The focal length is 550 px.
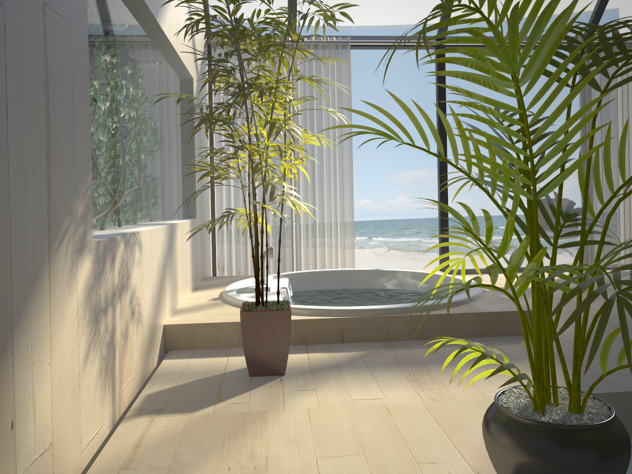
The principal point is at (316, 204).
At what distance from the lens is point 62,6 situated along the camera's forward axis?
1388 mm

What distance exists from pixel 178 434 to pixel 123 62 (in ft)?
4.56

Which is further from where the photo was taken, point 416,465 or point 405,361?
point 405,361

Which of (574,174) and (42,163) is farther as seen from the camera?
(574,174)

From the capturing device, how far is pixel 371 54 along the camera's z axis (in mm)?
15217

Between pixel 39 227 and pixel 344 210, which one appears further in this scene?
pixel 344 210

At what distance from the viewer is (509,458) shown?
113 cm

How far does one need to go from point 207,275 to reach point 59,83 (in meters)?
3.15

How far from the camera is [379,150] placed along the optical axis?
600 inches

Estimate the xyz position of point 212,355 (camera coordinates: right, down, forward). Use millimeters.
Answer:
(-474, 688, 2491)

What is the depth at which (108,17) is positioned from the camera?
1957 mm

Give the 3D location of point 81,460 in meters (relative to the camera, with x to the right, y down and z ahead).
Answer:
(-0.62, 0.68, 1.45)

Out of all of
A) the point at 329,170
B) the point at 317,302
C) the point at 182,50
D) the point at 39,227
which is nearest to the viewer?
the point at 39,227

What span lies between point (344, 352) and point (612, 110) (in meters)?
3.85

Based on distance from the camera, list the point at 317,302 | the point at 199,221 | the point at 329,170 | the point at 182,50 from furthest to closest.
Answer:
the point at 329,170
the point at 199,221
the point at 317,302
the point at 182,50

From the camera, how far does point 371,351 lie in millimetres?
2497

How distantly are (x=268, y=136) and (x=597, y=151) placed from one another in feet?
3.81

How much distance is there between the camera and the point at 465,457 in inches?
57.4

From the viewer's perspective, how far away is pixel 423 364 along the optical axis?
229 centimetres

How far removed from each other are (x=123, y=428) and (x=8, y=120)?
1.06 meters

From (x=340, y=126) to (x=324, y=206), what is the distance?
345cm

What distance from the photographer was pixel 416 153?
1520cm

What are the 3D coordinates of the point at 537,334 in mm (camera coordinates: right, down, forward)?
(469, 275, 1155)
